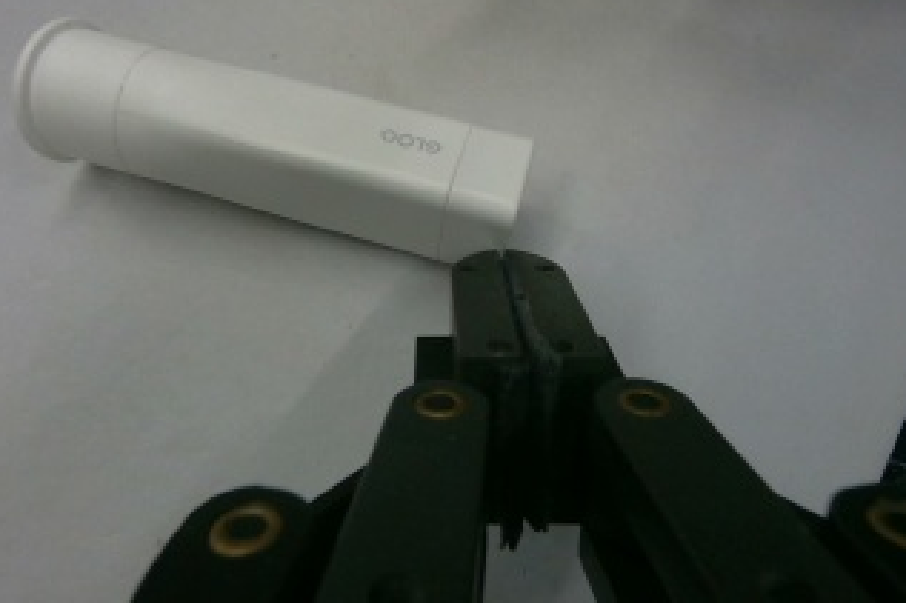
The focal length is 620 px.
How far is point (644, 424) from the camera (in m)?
0.065
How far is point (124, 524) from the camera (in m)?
0.098
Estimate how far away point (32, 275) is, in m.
0.115
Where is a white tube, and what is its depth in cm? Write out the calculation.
Location: (275, 155)
Edges: (16, 79), (517, 209)
Size in pixels = √((517 - 16)² + (209 - 79)²) = 518 px
Actual size ≈ 8.7 cm
Distance from the camera = focal length · actual size / size in pixels = 620 · 8.7 / 518 = 10.4 cm
